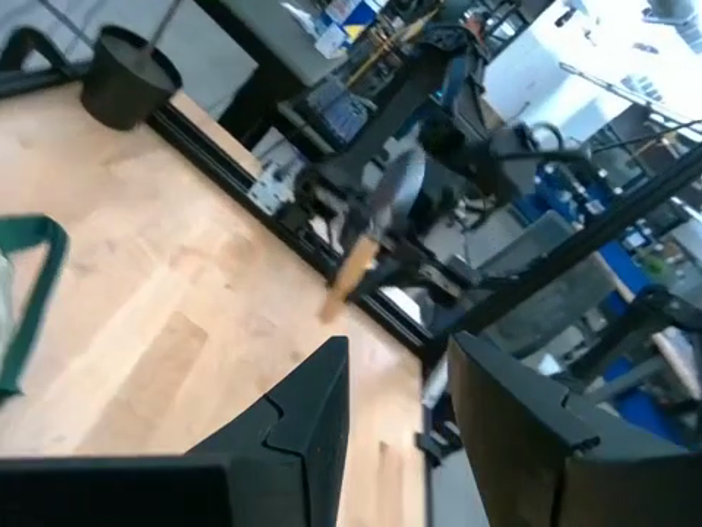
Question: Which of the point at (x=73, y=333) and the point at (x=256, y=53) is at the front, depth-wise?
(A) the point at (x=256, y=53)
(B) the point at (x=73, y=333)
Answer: B

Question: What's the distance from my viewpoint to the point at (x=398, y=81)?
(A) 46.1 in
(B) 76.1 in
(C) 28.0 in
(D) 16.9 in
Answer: C

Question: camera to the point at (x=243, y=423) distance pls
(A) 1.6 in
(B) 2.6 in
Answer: B

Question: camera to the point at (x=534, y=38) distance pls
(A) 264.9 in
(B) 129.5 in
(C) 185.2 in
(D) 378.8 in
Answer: C

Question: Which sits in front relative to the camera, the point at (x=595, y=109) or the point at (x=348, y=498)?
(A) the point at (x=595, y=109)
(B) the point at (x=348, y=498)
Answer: B

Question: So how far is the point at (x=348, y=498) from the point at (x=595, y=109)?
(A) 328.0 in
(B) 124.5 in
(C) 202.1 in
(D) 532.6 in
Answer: C

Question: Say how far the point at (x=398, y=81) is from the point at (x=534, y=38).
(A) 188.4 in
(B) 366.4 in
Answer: A

